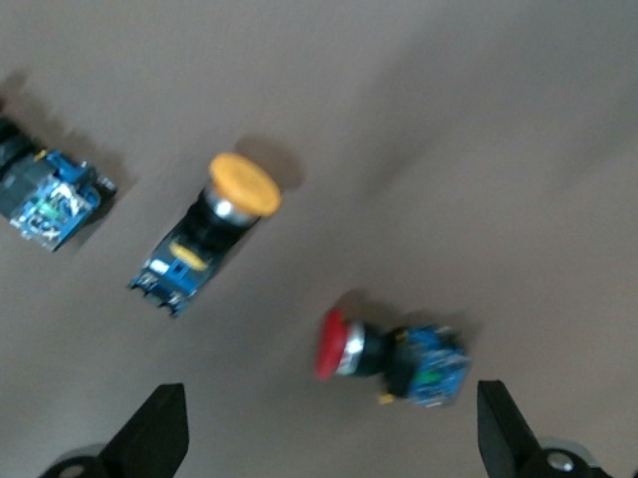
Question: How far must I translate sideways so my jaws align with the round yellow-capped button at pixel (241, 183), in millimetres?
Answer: 45 mm left or so.

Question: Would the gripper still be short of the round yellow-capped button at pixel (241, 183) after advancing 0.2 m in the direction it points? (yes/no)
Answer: no

